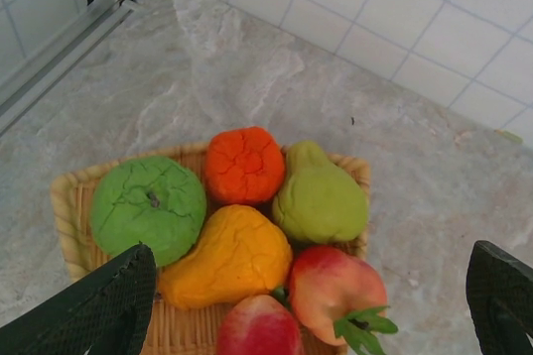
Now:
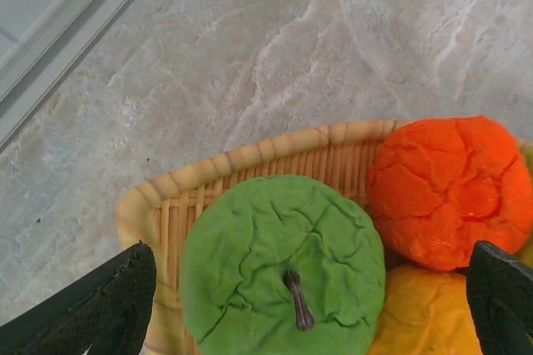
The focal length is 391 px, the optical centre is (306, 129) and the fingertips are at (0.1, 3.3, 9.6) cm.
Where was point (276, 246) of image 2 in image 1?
[142, 178]
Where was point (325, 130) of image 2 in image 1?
[178, 146]
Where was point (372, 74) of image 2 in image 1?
[212, 122]
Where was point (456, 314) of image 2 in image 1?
[239, 212]
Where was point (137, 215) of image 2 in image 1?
[63, 189]
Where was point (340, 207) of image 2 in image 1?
[177, 167]
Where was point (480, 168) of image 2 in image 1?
[251, 147]
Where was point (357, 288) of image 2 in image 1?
[185, 199]
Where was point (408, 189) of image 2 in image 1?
[215, 161]
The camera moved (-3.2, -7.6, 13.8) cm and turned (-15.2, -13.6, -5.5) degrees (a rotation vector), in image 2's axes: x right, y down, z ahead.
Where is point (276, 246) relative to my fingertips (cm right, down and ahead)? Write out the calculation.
Same point in image 1: (142, 178)
Lens distortion: small
With the camera's turn undone = (142, 178) rotated by (15.2, 13.6, 5.5) degrees = (244, 63)
Shift in y = 63 − 246 = -183 px
Pixels from centre = 63 − 129 = -66 px
Depth = (focal length × move down − pixels from centre × move ahead) ÷ shift = (391 × (-7.6) − (-66) × 13.8) ÷ (-183) = (-2971.6 − (-910.8)) ÷ (-183) = -2060.8 ÷ (-183) = 11.3 cm
Right of the camera = (x − centre x) × depth ÷ focal length = (276 − 306) × 11.3 ÷ 391 = -0.9 cm
Down from the camera = (y − centre y) × depth ÷ focal length = (246 − 129) × 11.3 ÷ 391 = 3.4 cm
Offset = (right, down, depth) − fingertips = (-0.9, 3.4, 11.3) − (0.1, 3.3, 9.6) = (-1.0, 0.1, 1.7) cm
Between the fingers? maybe
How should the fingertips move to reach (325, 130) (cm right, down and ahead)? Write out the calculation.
Same point in image 1: (178, 146)
Lens distortion: small
With the camera's turn undone = (178, 146) rotated by (15.2, 13.6, 5.5) degrees = (277, 34)
Shift in y = 34 − 130 = -96 px
Pixels from centre = 34 − 129 = -95 px
Depth = (focal length × move down − pixels from centre × move ahead) ÷ shift = (391 × (-7.6) − (-95) × 13.8) ÷ (-96) = (-2971.6 − (-1311)) ÷ (-96) = -1660.6 ÷ (-96) = 17.3 cm
Right of the camera = (x − centre x) × depth ÷ focal length = (325 − 306) × 17.3 ÷ 391 = 0.8 cm
Down from the camera = (y − centre y) × depth ÷ focal length = (130 − 129) × 17.3 ÷ 391 = 0.0 cm
Offset = (right, down, depth) − fingertips = (0.8, 0.0, 17.3) − (0.1, 3.3, 9.6) = (0.7, -3.3, 7.7) cm
Between the fingers? no
